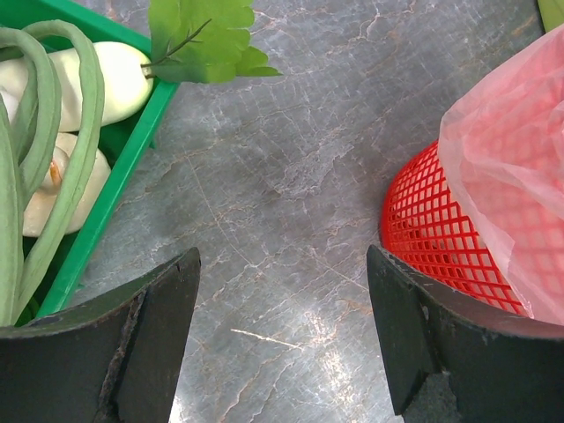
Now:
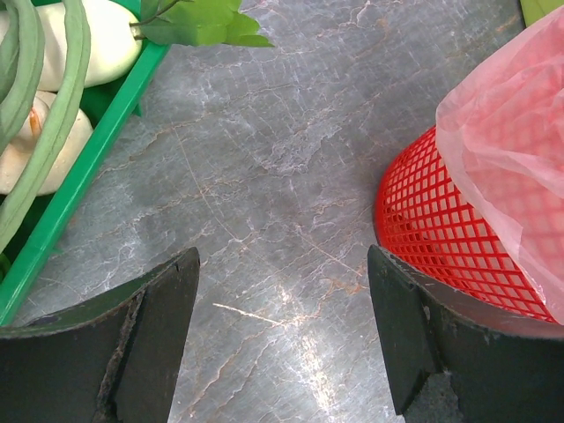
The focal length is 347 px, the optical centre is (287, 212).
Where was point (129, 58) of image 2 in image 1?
[142, 97]
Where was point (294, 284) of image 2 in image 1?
[310, 306]
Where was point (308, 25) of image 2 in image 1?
[318, 43]
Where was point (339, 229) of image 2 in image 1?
[354, 249]
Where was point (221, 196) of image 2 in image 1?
[236, 223]
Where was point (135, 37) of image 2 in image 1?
[146, 76]
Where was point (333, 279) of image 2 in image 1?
[348, 300]
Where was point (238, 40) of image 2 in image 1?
[247, 72]
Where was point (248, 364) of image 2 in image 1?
[266, 387]
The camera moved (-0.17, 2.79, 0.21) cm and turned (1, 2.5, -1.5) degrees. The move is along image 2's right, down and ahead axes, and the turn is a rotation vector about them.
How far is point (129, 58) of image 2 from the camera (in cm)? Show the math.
Same point in image 1: (142, 97)
Lens distortion: small
Without the rotation = (142, 97) rotated by (-1, -2.5, 1.5) degrees = (128, 98)
Shift in y = 98 - 58 = 40 px
Pixels from centre = 98 - 212 = -114 px
Depth = (focal length * move down - pixels from centre * move ahead) / shift = (347 * 2.79 - (-114) * 0.21) / 40 = (968.13 - (-23.94)) / 40 = 992.07 / 40 = 24.8 cm
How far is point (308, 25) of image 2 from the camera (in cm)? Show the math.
Same point in image 1: (318, 43)
Lens distortion: small
Without the rotation = (318, 43) rotated by (-1, -2.5, 1.5) degrees = (307, 52)
Shift in y = 52 - 25 = 27 px
Pixels from centre = 52 - 212 = -160 px
Depth = (focal length * move down - pixels from centre * move ahead) / shift = (347 * 2.79 - (-160) * 0.21) / 27 = (968.13 - (-33.6)) / 27 = 1001.73 / 27 = 37.1 cm
